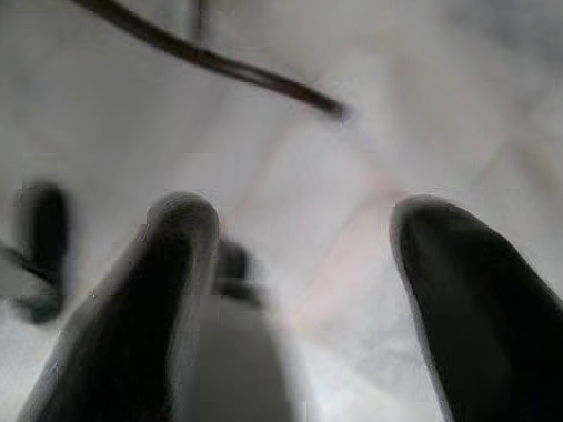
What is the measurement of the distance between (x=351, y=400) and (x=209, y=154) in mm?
409

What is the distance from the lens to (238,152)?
635mm

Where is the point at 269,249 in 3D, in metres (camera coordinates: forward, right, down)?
(0.644, -0.018, 0.056)

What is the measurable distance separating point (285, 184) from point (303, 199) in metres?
0.033

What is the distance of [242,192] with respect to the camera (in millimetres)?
639

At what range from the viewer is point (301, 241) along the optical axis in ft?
2.122

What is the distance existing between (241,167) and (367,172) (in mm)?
181

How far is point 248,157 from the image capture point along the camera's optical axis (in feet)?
2.088

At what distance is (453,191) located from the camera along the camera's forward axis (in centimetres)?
66.6

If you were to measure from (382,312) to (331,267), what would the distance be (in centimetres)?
10.0

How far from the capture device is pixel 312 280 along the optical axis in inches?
25.57

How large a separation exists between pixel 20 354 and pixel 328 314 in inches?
17.35

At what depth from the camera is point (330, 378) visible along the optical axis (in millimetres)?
654

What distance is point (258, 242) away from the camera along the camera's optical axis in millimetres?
643

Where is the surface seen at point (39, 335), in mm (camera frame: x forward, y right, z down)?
(626, -342, 177)

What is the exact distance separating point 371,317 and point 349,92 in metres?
0.326

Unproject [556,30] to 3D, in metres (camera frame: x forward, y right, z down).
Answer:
(0.845, 0.518, -0.340)

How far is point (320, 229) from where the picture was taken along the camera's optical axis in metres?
0.648
